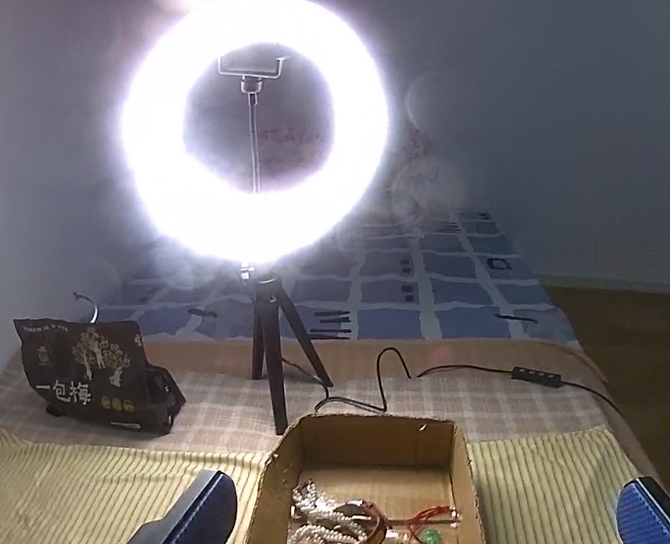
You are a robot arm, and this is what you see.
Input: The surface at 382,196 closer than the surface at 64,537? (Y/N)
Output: N.
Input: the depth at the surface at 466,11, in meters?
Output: 1.48
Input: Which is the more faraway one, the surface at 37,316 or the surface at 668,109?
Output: surface at 668,109
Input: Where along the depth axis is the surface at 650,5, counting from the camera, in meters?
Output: 1.30
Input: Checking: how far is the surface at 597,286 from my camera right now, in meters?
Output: 1.76
